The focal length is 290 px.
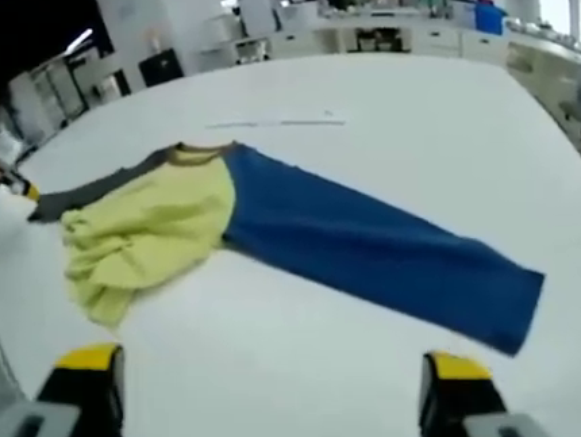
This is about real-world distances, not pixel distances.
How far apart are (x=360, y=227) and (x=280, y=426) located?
186 millimetres

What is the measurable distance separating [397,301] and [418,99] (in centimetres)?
44.1

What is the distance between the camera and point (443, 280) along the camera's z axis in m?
0.20

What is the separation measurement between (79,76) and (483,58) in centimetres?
619.6

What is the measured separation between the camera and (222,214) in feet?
1.03

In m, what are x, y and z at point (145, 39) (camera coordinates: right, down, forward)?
(-1.424, -1.814, 2.171)

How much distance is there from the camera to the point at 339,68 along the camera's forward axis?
28.99 inches

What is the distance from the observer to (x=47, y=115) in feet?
11.56

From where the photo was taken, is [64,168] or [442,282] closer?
[442,282]

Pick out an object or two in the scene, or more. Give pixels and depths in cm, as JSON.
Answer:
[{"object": "thin pale strip", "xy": [276, 121], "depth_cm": 50.5}]

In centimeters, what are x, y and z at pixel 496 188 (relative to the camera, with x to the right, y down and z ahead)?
(24.1, -3.4, 26.7)

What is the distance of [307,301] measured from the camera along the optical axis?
220 mm

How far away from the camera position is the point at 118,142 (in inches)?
25.44

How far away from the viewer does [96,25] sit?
2133 mm

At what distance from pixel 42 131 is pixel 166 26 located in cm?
354.8

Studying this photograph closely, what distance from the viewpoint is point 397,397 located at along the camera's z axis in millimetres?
151

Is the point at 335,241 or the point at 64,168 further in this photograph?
the point at 64,168

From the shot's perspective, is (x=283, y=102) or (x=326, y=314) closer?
(x=326, y=314)
